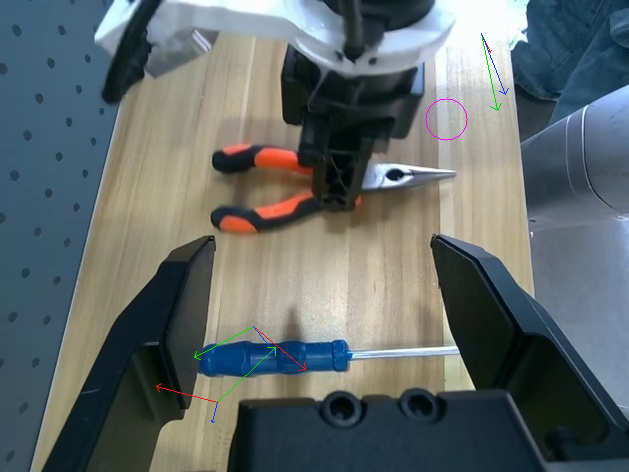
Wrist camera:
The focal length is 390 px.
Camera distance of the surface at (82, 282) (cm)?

Depth: 26.5 cm.

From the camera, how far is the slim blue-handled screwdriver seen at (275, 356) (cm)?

It's roughly 22.8 cm from the lens.

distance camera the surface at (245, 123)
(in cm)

Somewhere near 29.1 cm.

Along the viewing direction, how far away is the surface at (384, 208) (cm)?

Roughly 25.8 cm.

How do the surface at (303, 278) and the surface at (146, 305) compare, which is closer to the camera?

The surface at (146, 305), by the look of it.

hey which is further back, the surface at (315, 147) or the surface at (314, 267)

The surface at (314, 267), it's more distant.

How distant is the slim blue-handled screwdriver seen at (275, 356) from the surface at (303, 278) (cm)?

Roughly 5.2 cm in a straight line.

